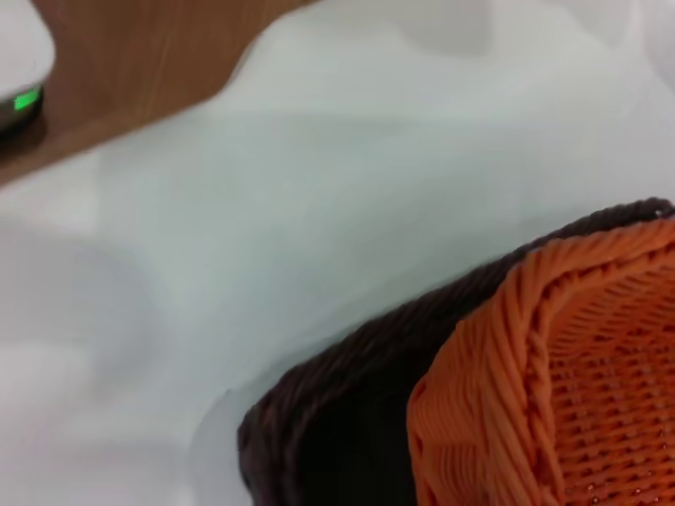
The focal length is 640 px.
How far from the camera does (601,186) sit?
18.13 inches

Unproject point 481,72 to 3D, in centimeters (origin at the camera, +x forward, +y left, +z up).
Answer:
(40.2, -8.5, 11.4)

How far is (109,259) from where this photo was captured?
0.286m

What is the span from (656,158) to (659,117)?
0.032 m

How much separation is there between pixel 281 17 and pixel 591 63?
238 mm

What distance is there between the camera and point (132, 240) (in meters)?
0.291

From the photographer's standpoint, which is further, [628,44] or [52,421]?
[628,44]

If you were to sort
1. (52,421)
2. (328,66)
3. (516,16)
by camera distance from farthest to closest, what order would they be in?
1. (516,16)
2. (328,66)
3. (52,421)

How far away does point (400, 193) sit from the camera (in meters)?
0.369

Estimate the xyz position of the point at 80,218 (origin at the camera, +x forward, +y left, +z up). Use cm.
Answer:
(28.0, 11.5, 1.6)

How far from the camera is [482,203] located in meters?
0.402

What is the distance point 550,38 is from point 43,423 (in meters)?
0.378

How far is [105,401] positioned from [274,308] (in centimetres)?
9.0

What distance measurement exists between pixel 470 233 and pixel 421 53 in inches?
4.42

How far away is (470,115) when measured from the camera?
1.303ft

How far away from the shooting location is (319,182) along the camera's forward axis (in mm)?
341

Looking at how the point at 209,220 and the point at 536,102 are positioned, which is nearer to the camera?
the point at 209,220

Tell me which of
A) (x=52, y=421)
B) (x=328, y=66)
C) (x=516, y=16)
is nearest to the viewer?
(x=52, y=421)

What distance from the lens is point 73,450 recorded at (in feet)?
0.914

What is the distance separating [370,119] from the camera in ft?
1.177

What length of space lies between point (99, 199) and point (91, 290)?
40 mm

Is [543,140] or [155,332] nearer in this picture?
[155,332]

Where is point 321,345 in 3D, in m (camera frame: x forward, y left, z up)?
(0.341, 0.013, -0.049)
